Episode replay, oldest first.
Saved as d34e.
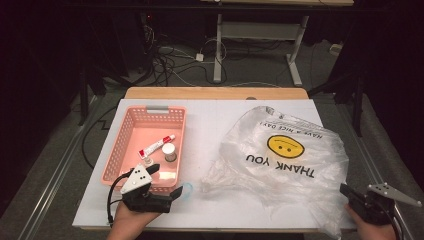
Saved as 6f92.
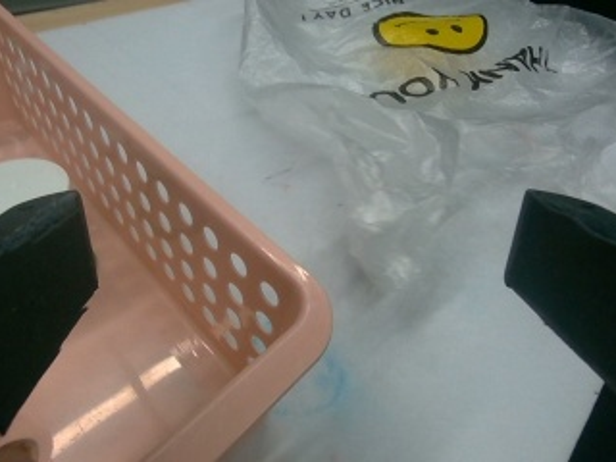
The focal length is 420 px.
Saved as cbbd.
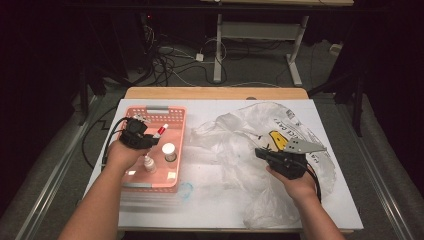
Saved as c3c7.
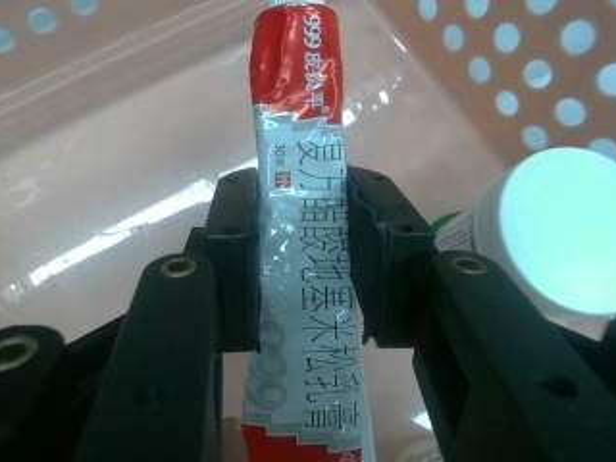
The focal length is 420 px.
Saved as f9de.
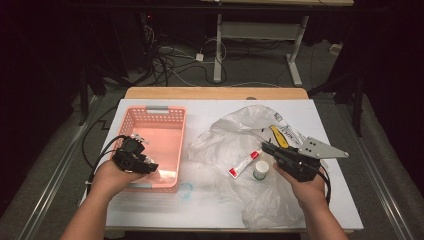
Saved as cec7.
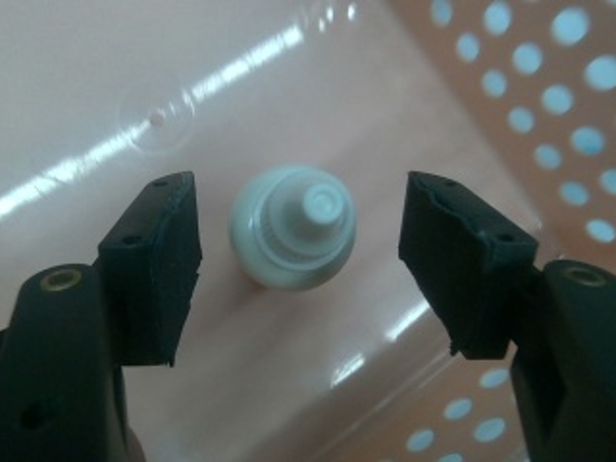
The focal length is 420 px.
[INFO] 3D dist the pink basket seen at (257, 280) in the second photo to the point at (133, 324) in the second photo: 3.5 inches
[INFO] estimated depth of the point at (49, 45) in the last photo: 5.5 inches
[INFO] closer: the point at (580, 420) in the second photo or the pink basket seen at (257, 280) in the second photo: The pink basket seen at (257, 280) in the second photo
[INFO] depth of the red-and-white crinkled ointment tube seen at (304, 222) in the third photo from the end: 3.8 inches
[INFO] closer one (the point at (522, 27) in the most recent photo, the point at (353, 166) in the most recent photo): The point at (522, 27) in the most recent photo
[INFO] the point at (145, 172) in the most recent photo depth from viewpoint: 5.6 inches
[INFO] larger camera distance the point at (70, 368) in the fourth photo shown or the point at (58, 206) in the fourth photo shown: The point at (58, 206) in the fourth photo shown
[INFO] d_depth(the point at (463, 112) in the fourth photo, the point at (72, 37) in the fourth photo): 0.9 inches
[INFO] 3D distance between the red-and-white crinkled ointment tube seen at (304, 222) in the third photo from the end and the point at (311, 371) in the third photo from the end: 1.3 inches
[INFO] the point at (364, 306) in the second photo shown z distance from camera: 8.5 inches
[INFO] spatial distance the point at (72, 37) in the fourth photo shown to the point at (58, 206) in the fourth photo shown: 2.4 inches
